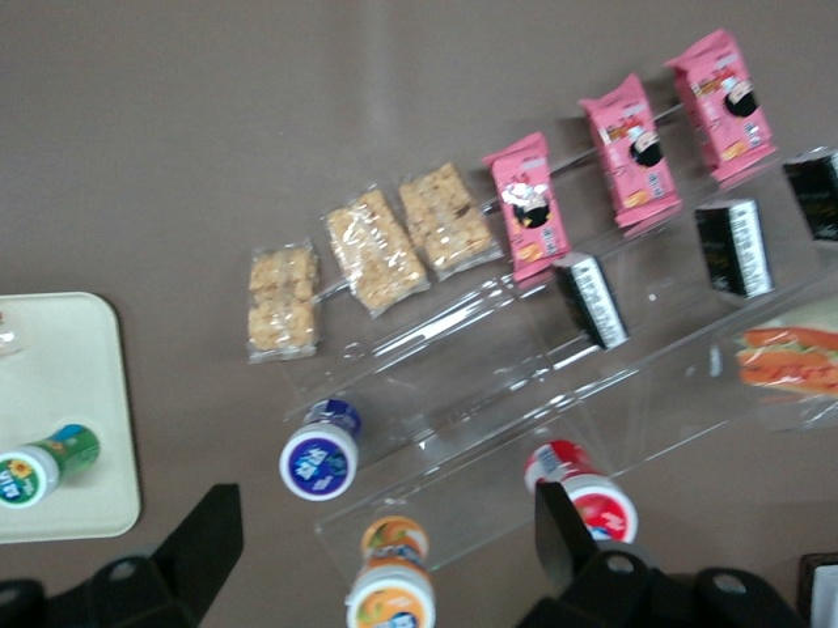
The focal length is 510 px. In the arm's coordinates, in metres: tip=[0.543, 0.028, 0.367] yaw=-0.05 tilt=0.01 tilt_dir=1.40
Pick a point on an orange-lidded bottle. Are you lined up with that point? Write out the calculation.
Orange-lidded bottle: pixel (394, 595)
Going straight down, the gripper lands at: (417, 322)
Offset right in the picture ≈ -0.013 m
Offset up in the picture ≈ -0.142 m
Picture right, in the arm's axes = (cos(yaw), sin(yaw)) = (cos(-0.05), sin(-0.05)) = (0.999, -0.050)
Picture up, in the arm's axes = (-sin(yaw), cos(yaw)) = (0.050, 0.999)
Move = offset right * picture right + offset up * picture up = -0.013 * (0.999, -0.050) + (-0.142) * (0.050, 0.999) = (-0.020, -0.141) m
New position = tip + move = (0.543, 0.028) + (-0.020, -0.141) = (0.523, -0.113) m
Distance to move = sqrt((-0.020)^2 + (-0.141)^2) = 0.142 m
Lined up (within 0.02 m)? 0.142 >= 0.02, so no
